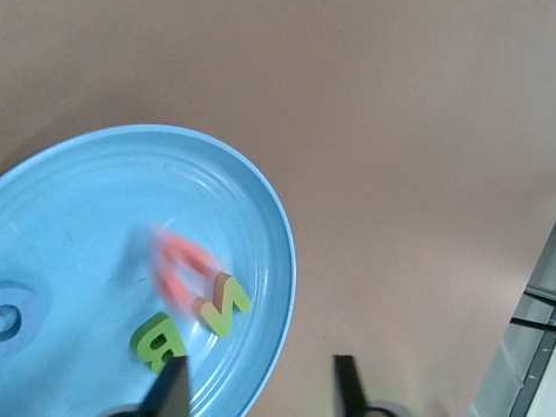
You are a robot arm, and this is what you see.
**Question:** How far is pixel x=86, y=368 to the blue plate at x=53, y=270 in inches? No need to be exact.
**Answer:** Approximately 2 inches

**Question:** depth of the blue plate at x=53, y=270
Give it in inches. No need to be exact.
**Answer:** Approximately 8 inches

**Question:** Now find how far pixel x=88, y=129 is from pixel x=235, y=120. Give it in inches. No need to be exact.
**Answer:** Approximately 3 inches

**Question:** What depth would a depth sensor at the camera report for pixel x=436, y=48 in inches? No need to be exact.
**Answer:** Approximately 16 inches

